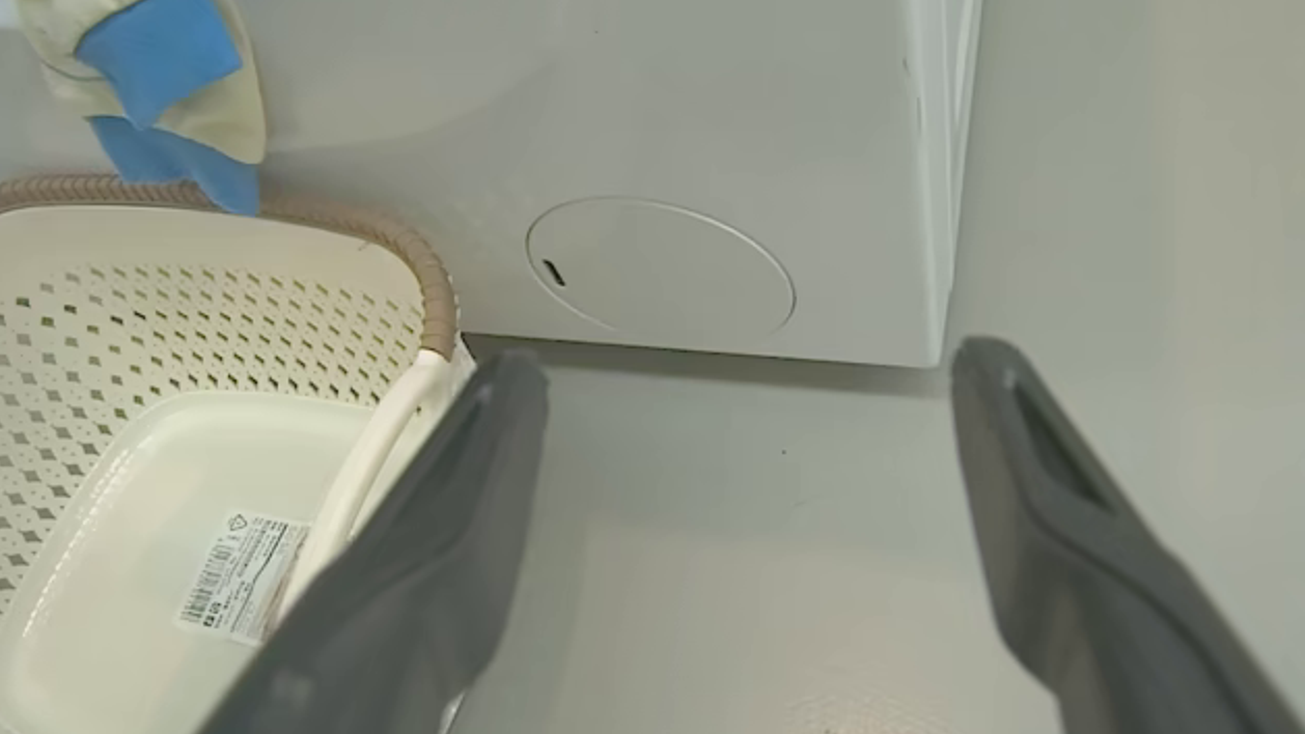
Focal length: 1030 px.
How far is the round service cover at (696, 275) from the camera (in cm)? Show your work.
Physical span: about 10.8 cm
Edge pixels: (528, 261), (792, 284)
Apparent span = sqrt((792 - 528)^2 + (284 - 261)^2) = 265 px
Depth = focal length * physical span / apparent span = 1030 * 10.8 / 265 = 42.0 cm
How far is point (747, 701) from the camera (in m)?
0.39
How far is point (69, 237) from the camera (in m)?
0.44
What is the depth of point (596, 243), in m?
0.39
